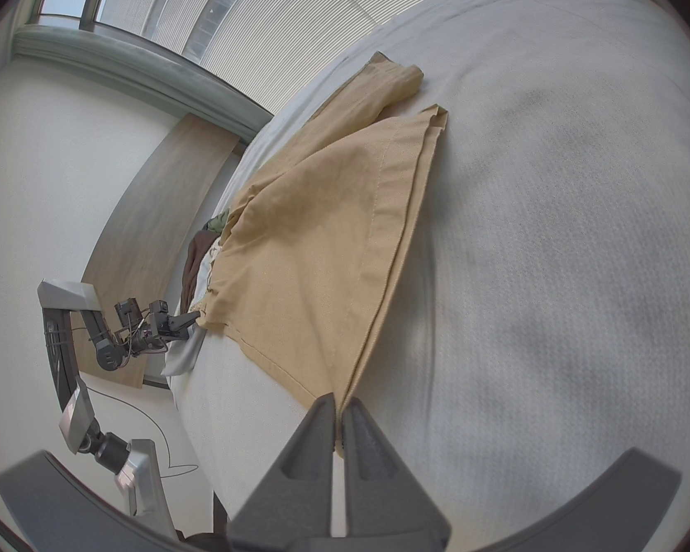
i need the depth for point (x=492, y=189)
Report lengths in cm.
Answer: 9.7 cm
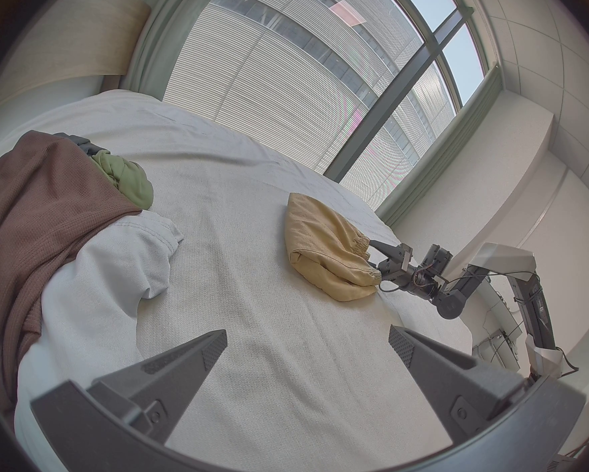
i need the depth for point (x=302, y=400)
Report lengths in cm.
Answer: 13.7 cm
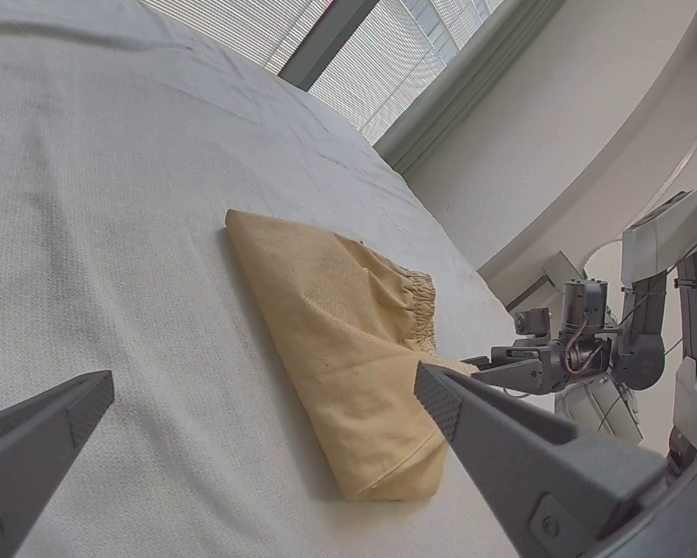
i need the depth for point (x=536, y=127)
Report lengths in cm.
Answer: 176.5 cm
